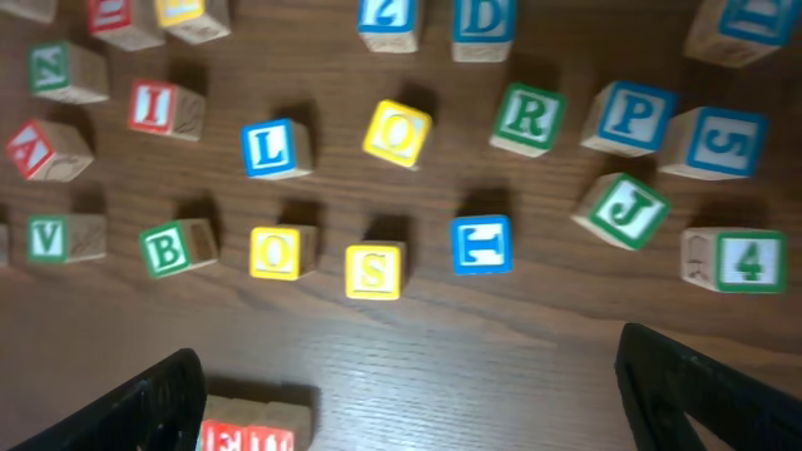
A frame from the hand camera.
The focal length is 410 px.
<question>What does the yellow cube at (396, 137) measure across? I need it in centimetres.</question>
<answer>3.2 centimetres</answer>
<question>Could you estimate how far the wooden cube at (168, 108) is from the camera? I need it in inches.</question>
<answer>9.7 inches</answer>
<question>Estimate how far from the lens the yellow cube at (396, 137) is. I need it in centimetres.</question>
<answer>22.3 centimetres</answer>
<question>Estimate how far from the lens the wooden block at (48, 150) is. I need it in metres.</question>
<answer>0.261 metres</answer>
